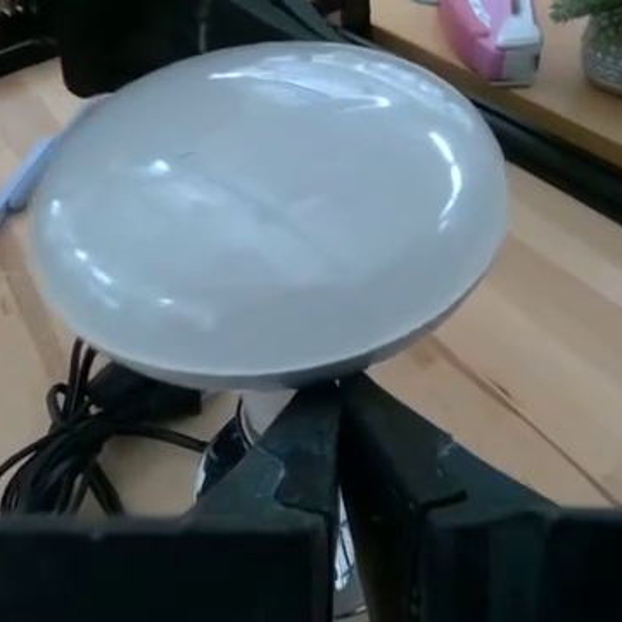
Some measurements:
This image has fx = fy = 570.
The width across the bulb works out to 0.093 metres.
In camera coordinates, the bulb has a depth of 0.105 metres.
